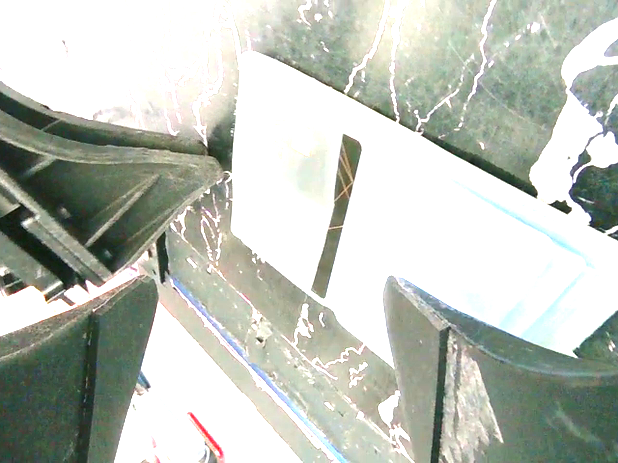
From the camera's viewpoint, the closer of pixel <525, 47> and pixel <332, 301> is pixel <525, 47>.
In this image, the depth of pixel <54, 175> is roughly 17 cm.
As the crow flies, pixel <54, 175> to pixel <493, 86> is 17 cm.
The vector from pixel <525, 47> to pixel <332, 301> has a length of 13 cm.
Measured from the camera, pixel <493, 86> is 12 cm away.
